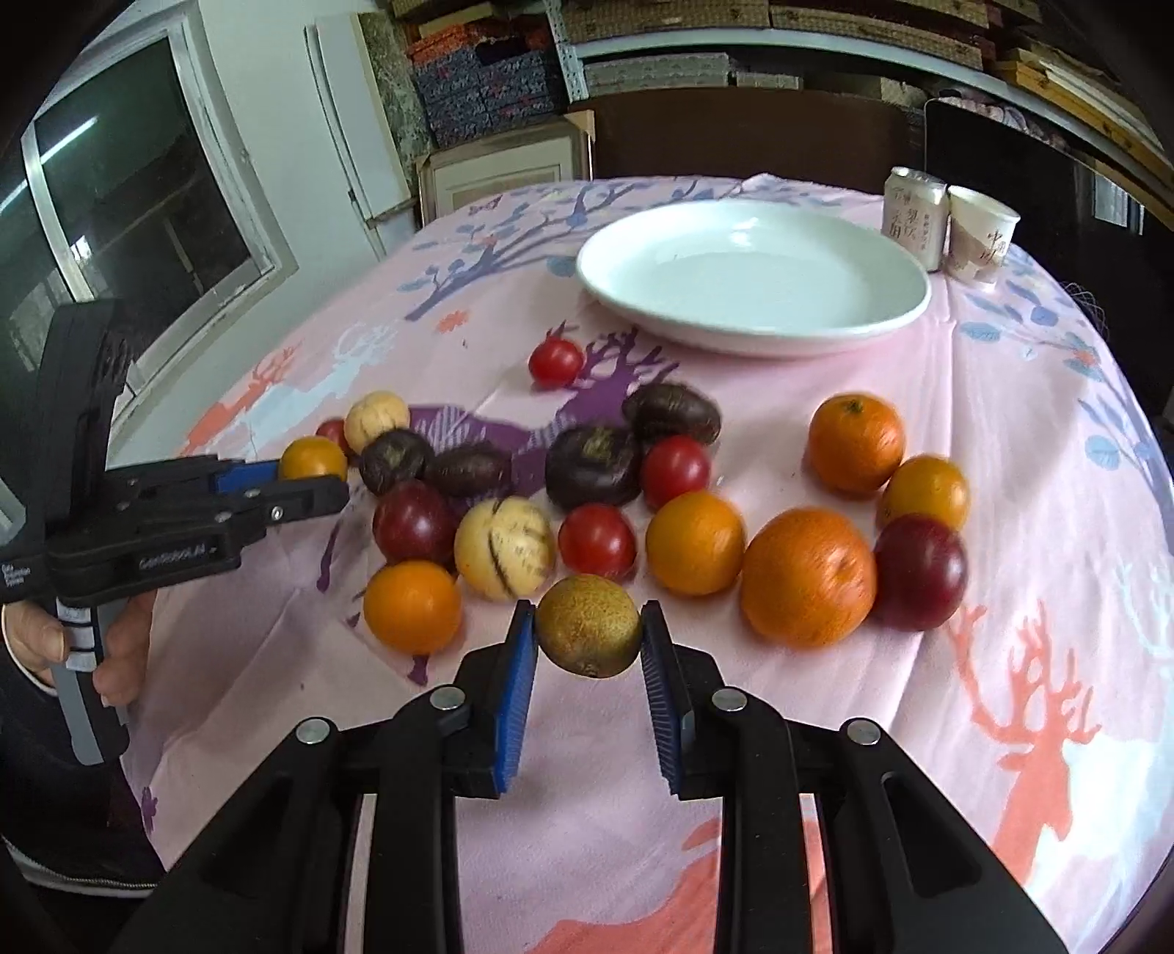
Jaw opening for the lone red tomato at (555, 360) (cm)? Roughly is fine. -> 3
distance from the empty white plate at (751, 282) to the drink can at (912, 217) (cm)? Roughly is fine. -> 18
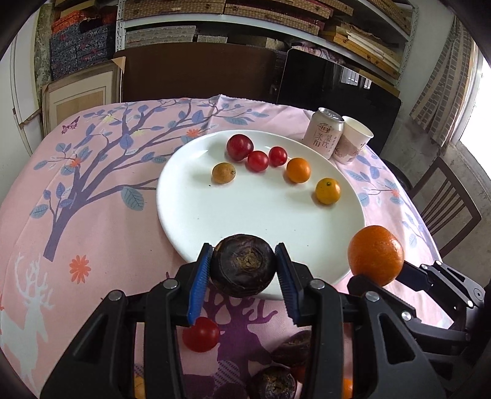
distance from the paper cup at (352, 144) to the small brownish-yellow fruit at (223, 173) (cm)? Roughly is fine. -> 26
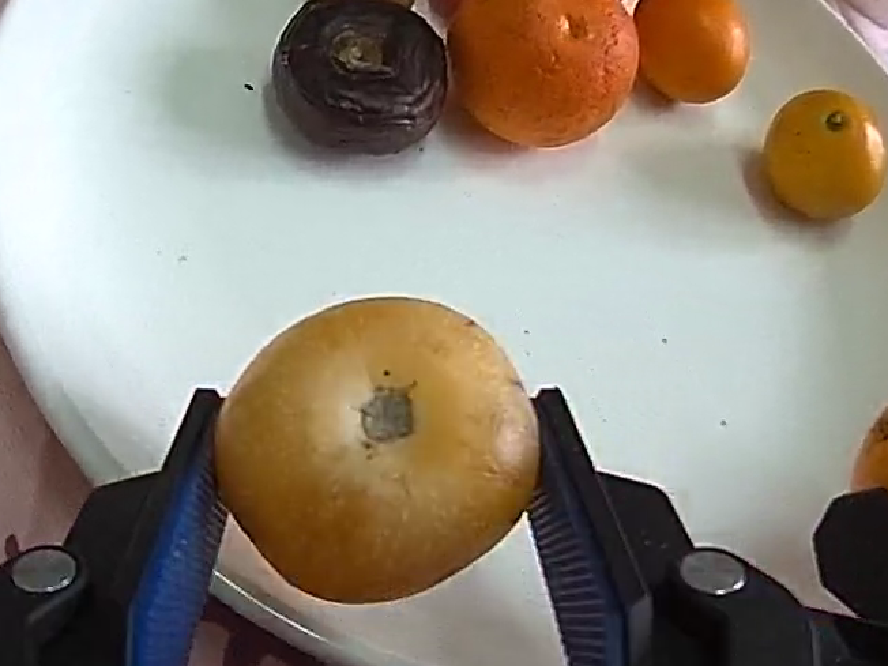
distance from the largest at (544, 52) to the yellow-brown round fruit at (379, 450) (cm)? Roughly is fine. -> 11
